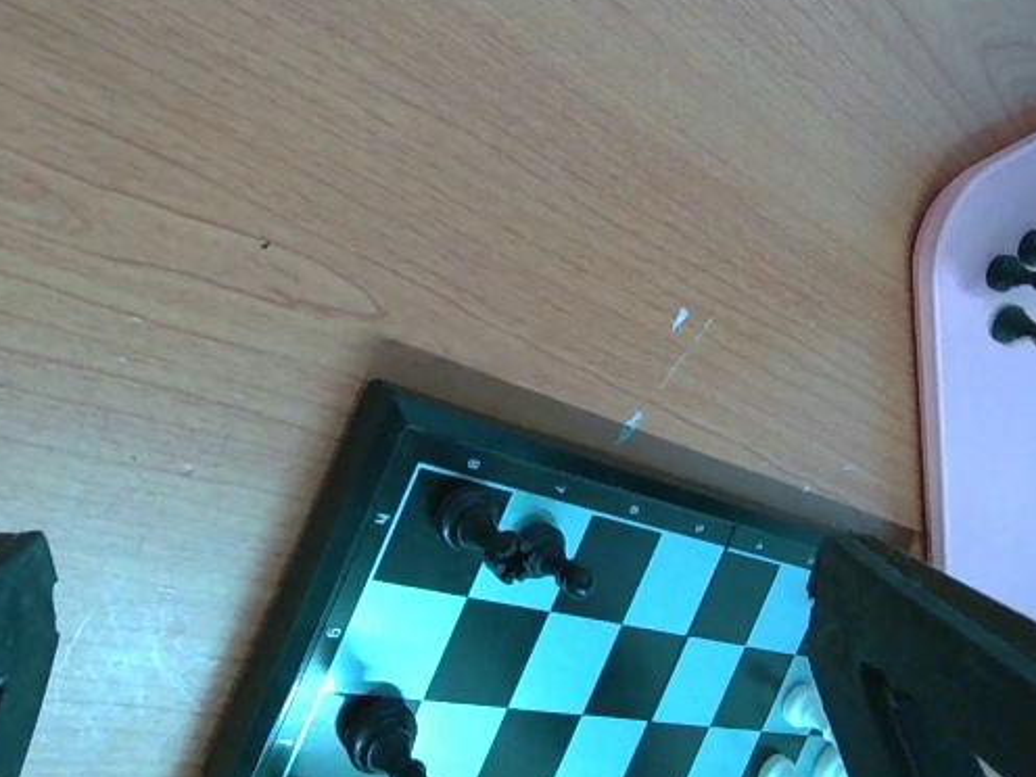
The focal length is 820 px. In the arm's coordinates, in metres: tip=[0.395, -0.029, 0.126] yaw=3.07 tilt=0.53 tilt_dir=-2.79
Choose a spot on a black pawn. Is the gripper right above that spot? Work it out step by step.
Black pawn: at (1007, 274)
Spot straight below the gripper: (205, 343)
Gap right in the picture ≈ 0.317 m
Gap up in the picture ≈ -0.011 m (measured parallel to the ground, though from here the point appears above the landing spot)
Picture right, in the arm's axes = (cos(yaw), sin(yaw)) = (cos(3.07), sin(3.07)) = (-0.997, 0.072)
Picture up, in the arm's axes = (-sin(yaw), cos(yaw)) = (-0.072, -0.997)
Move = gap right × picture right + gap up × picture up = 0.317 × (-0.997, 0.072) + (-0.011) × (-0.072, -0.997) = (-0.315, 0.034) m
Target = tip + move = (0.395, -0.029) + (-0.315, 0.034) = (0.080, 0.005) m
Length of the move = √((-0.315)² + 0.034²) = 0.317 m
Lined up (within 0.02 m)? 0.317 ≥ 0.02, so no
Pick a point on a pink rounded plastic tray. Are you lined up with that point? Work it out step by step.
Pink rounded plastic tray: at (1011, 475)
Spot straight below the gripper: (205, 343)
Gap right in the picture ≈ 0.366 m
Gap up in the picture ≈ -0.114 m
Picture right, in the arm's axes = (cos(yaw), sin(yaw)) = (cos(3.07), sin(3.07)) = (-0.997, 0.072)
Picture up, in the arm's axes = (-sin(yaw), cos(yaw)) = (-0.072, -0.997)
Move = gap right × picture right + gap up × picture up = 0.366 × (-0.997, 0.072) + (-0.114) × (-0.072, -0.997) = (-0.357, 0.140) m
Target = tip + move = (0.395, -0.029) + (-0.357, 0.140) = (0.038, 0.111) m
Length of the move = √((-0.357)² + 0.140²) = 0.383 m
Lined up (within 0.02 m)? 0.383 ≥ 0.02, so no
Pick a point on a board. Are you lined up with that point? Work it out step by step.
Board: at (650, 681)
Spot straight below the gripper: (205, 343)
Gap right in the picture ≈ 0.134 m
Gap up in the picture ≈ -0.131 m
Picture right, in the arm's axes = (cos(yaw), sin(yaw)) = (cos(3.07), sin(3.07)) = (-0.997, 0.072)
Picture up, in the arm's axes = (-sin(yaw), cos(yaw)) = (-0.072, -0.997)
Move = gap right × picture right + gap up × picture up = 0.134 × (-0.997, 0.072) + (-0.131) × (-0.072, -0.997) = (-0.124, 0.140) m
Target = tip + move = (0.395, -0.029) + (-0.124, 0.140) = (0.271, 0.111) m
Length of the move = √((-0.124)² + 0.140²) = 0.187 m
Lined up (within 0.02 m)? 0.187 ≥ 0.02, so no
